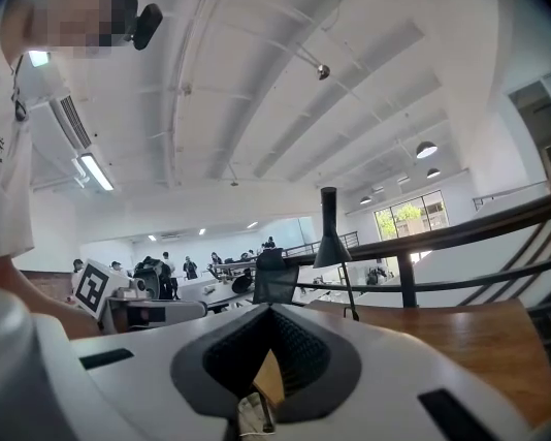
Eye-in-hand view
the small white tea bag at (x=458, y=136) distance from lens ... not found
